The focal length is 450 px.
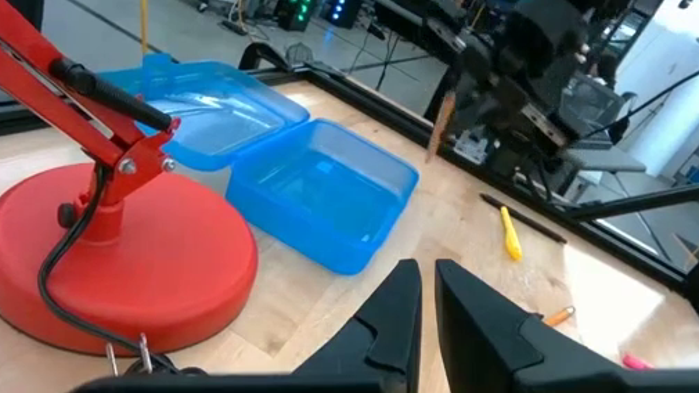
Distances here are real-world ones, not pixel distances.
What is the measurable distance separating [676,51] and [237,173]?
5.026 metres

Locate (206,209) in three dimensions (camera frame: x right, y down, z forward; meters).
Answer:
(-0.097, 0.009, 0.316)

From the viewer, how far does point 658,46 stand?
4047mm

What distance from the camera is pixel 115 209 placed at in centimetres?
24.7

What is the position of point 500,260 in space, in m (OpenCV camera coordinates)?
(0.175, 0.074, 0.505)

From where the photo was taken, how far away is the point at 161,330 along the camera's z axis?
0.237m

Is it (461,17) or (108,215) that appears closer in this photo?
(108,215)

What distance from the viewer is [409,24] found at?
1234 millimetres

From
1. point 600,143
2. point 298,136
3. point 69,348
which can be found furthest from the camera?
point 600,143

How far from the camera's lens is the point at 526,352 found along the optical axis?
61mm

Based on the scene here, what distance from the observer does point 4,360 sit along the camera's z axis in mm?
210

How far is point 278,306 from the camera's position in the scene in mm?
306

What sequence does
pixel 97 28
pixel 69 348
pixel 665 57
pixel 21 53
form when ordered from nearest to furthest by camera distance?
pixel 21 53 → pixel 69 348 → pixel 97 28 → pixel 665 57

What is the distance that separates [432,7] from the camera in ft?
1.343

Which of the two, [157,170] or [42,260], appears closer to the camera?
[42,260]

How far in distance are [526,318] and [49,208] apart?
27.2cm

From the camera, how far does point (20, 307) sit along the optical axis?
21.8cm

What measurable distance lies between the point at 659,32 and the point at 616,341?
4770 mm

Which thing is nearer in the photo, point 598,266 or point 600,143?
point 598,266

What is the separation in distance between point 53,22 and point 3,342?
3055 mm

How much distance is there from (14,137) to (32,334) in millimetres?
187

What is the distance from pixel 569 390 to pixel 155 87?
482mm

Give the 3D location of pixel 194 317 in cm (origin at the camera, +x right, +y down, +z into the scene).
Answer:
(-8.3, 6.5, 24.8)
